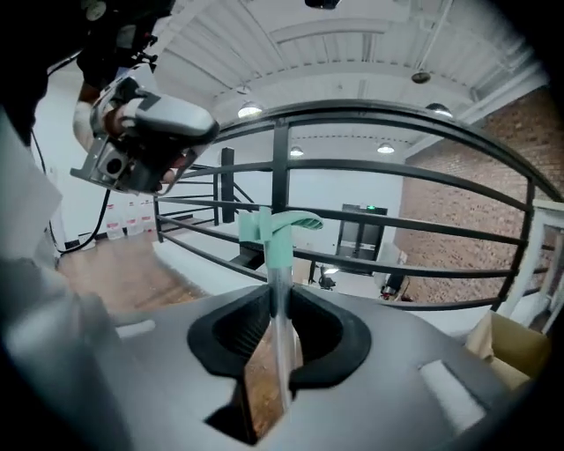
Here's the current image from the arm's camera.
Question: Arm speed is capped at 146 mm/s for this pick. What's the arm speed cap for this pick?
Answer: The arm speed is capped at 146 mm/s.

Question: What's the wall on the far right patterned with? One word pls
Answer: Bricks

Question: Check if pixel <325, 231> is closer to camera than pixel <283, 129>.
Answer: nope

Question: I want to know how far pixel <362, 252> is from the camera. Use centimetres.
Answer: 522.8

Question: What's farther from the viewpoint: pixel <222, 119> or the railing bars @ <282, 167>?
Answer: pixel <222, 119>

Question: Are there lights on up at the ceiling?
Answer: Yes, several are on.

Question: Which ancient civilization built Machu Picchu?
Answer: Machu Picchu was built by the Inca in the 15th century.

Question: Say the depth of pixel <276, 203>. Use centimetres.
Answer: 52.2

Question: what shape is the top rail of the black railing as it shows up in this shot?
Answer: It looks like a long curved arc, bowing upward in the middle.

